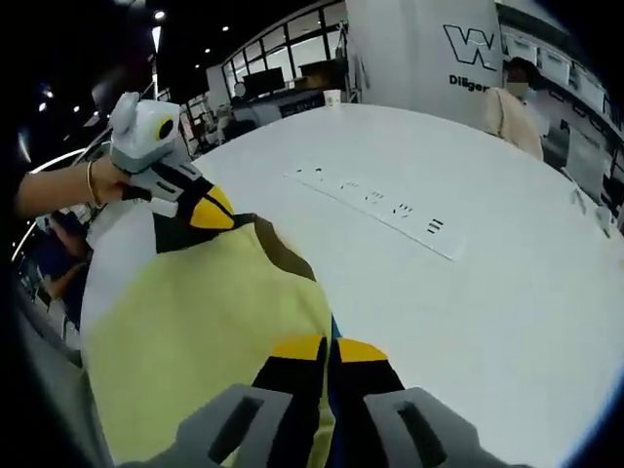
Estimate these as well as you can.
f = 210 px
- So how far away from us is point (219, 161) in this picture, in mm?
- around 481 mm
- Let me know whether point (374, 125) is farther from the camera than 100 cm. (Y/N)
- N
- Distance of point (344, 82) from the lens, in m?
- around 1.821 m
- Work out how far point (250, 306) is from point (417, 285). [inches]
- around 5.8 in
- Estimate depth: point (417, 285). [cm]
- around 16.5 cm
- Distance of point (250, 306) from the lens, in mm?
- around 166 mm
